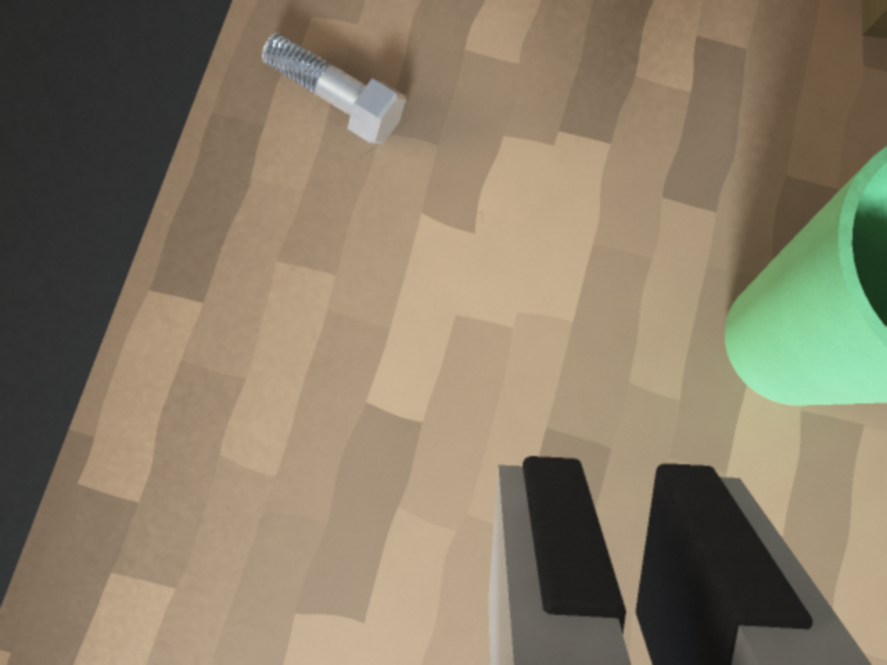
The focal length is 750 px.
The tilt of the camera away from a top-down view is 13°.
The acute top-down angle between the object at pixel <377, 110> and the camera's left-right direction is 33°.
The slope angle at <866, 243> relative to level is 84°.
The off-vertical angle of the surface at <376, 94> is 90°.
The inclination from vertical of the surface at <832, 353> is 6°.
